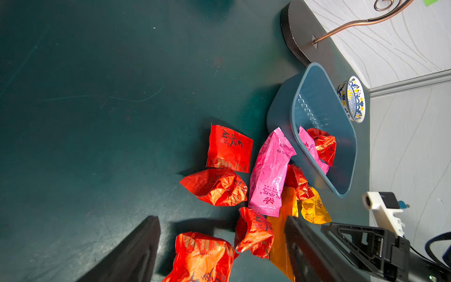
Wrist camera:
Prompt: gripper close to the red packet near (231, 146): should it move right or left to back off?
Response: left

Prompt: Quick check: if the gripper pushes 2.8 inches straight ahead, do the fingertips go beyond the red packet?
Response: nope

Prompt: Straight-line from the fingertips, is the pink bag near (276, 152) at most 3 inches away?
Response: nope

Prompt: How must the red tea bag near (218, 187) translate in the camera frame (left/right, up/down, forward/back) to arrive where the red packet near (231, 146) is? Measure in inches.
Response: 0.6 inches right, then 1.6 inches up, then 1.9 inches forward

